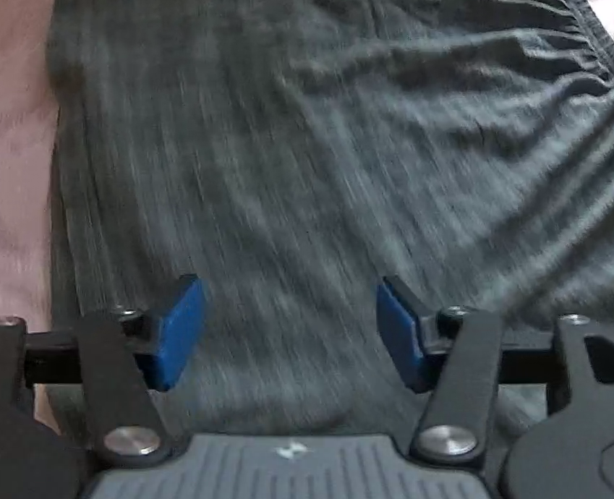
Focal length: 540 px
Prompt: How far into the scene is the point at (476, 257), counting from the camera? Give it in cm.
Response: 24.0 centimeters

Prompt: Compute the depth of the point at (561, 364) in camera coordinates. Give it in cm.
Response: 8.0 centimeters

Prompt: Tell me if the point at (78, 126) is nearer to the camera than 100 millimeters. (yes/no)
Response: no

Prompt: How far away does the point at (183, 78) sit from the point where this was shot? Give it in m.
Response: 0.269 meters

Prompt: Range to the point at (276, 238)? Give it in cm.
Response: 24.0 centimeters

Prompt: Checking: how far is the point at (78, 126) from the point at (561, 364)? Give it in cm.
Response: 25.1 centimeters

